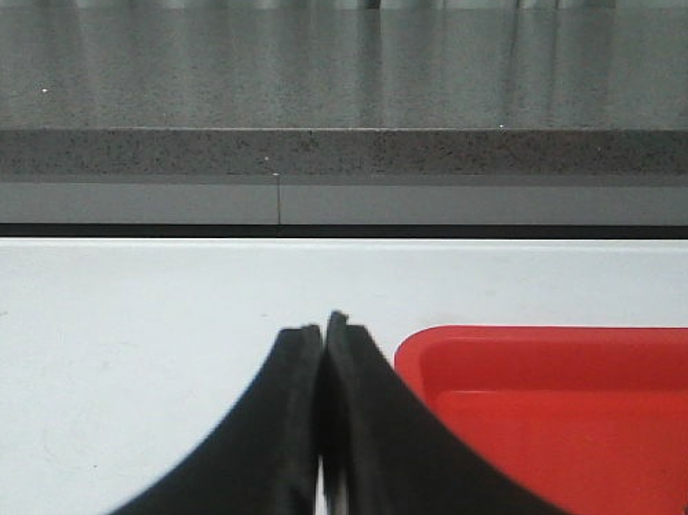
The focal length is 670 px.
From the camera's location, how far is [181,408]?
1.276 feet

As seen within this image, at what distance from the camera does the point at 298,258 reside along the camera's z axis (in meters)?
0.55

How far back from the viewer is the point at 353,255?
0.55 m

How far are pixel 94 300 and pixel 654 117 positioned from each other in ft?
1.50

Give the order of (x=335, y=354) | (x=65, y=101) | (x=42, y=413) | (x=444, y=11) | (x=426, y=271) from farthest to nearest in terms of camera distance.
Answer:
(x=444, y=11) > (x=65, y=101) > (x=426, y=271) > (x=42, y=413) > (x=335, y=354)

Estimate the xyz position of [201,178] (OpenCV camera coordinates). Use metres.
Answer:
(-0.117, -0.065, 0.550)

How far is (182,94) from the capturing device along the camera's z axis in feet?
2.02

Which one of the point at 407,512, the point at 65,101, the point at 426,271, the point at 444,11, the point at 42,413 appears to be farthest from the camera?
the point at 444,11

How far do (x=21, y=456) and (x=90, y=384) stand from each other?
5.9cm

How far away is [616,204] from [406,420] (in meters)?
0.53

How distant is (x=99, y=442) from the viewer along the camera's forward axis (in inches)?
14.35

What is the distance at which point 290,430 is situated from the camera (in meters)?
0.09

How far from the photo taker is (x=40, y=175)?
548 mm

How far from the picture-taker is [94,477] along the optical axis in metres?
0.34

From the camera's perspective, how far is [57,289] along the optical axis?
0.50 meters

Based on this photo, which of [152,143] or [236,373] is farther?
[152,143]

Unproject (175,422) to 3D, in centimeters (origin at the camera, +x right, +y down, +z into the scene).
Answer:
(-9.3, 9.1, 37.9)

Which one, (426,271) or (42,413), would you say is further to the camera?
(426,271)

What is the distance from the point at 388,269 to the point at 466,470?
0.45m

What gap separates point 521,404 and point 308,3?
0.87 metres

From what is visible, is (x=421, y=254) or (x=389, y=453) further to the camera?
(x=421, y=254)

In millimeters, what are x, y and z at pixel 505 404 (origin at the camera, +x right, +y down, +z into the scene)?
(91, 83, 393)

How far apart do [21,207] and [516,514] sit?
58.2cm
